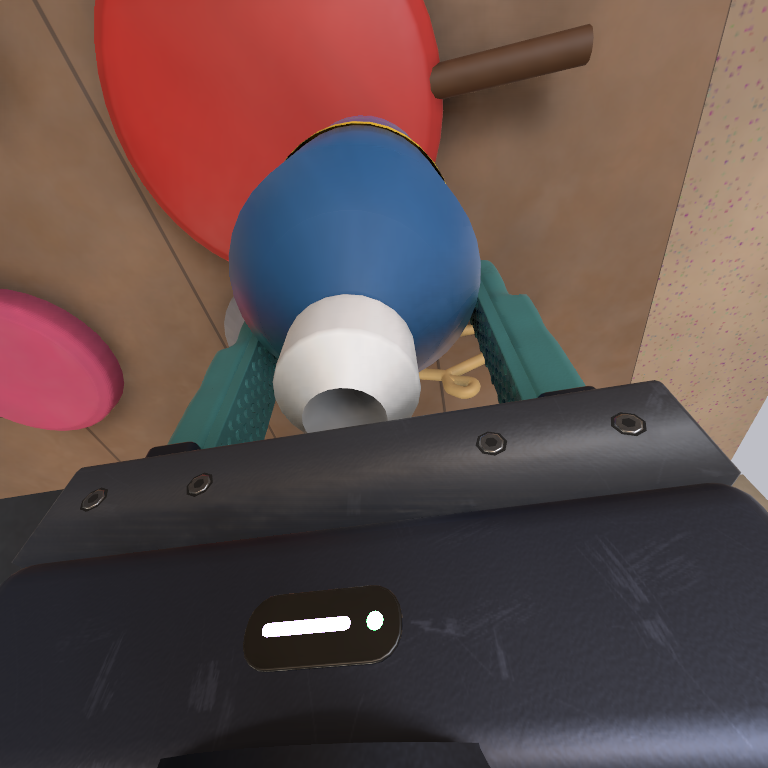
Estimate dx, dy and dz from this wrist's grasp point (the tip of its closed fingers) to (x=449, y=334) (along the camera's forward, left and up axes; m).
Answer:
(-0.036, -0.024, -0.016)

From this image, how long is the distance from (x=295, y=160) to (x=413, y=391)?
66mm

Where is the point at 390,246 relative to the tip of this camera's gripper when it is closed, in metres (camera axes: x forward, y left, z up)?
(-0.062, -0.006, 0.001)

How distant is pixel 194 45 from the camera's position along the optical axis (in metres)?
0.255

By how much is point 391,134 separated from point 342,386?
0.115 m

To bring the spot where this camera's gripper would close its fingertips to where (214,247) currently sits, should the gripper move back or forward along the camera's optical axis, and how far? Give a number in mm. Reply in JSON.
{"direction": "forward", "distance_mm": 193}

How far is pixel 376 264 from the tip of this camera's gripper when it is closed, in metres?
0.064

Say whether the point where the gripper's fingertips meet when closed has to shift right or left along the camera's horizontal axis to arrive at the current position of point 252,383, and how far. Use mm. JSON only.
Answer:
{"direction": "left", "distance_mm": 36}

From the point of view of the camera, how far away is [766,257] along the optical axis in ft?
4.021

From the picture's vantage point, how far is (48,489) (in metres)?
0.617

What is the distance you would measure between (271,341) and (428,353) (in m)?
0.045

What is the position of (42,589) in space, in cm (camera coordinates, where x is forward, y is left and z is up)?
(5.6, 5.1, -3.0)

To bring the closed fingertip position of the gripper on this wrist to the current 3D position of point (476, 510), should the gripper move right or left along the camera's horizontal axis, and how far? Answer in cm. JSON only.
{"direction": "right", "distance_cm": 1.8}

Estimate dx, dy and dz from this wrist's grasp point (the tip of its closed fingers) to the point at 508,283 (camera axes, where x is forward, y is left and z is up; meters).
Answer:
(0.263, -0.141, 0.079)

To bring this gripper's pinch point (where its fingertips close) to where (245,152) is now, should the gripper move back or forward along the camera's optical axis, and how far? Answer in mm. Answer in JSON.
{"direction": "forward", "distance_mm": 145}

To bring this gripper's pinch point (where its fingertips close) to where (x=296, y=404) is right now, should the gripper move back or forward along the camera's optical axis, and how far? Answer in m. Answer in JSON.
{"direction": "back", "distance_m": 0.080}

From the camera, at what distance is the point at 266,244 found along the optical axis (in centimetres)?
9.4

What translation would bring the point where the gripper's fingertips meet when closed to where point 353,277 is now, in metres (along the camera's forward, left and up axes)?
(-0.065, 0.002, -0.008)

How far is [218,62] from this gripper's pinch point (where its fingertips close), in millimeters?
247

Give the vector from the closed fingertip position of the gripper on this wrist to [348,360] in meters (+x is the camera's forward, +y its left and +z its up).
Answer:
(-0.083, 0.002, -0.027)
